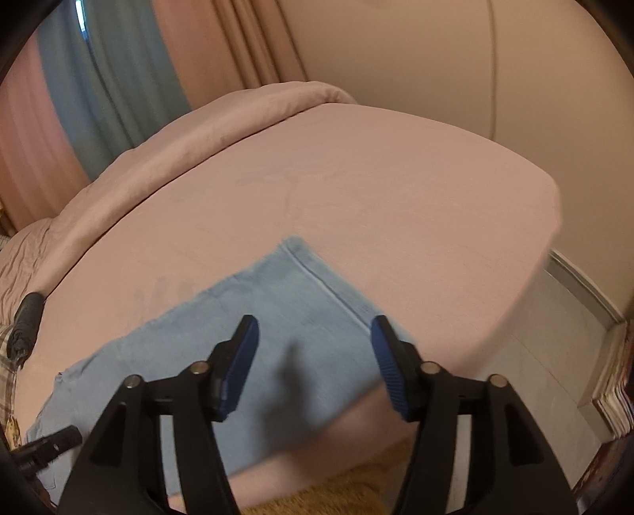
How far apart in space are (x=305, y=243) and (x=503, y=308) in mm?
188

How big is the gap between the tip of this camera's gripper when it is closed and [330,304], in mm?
55

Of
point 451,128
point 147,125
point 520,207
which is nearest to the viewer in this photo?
point 520,207

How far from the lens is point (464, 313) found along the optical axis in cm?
15.0

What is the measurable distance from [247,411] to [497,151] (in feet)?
1.480

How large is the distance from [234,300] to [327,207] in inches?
5.52

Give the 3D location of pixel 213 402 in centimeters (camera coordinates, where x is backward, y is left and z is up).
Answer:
(-6.3, 3.3, -4.6)

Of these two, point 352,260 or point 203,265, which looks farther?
point 203,265

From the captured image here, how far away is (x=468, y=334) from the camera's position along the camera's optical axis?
0.139m

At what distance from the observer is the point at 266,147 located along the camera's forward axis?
0.465m

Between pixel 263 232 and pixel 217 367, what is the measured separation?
205mm

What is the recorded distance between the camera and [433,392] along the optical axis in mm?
61

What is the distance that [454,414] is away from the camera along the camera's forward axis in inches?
1.99

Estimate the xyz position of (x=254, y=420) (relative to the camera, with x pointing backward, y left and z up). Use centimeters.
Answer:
(-13.5, 4.2, -11.0)

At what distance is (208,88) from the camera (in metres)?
1.004

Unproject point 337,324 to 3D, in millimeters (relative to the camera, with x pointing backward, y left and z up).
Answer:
(-171, -14, -48)

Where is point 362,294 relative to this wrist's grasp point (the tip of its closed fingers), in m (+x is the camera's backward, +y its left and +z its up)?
(-0.054, -0.033, 0.009)

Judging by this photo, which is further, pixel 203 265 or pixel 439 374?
pixel 203 265

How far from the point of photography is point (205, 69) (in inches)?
36.27

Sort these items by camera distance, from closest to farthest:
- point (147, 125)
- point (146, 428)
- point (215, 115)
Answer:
1. point (146, 428)
2. point (215, 115)
3. point (147, 125)

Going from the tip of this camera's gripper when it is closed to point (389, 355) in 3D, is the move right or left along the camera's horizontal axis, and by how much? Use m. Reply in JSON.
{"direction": "right", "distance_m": 0.027}

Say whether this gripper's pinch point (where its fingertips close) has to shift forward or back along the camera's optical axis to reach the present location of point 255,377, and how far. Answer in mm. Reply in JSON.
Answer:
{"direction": "forward", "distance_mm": 27}

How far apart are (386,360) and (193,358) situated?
0.535ft

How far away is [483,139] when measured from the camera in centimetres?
30.3

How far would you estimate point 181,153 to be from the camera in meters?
0.519

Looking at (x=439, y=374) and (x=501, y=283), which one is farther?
(x=501, y=283)

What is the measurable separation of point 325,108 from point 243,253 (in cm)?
53.1
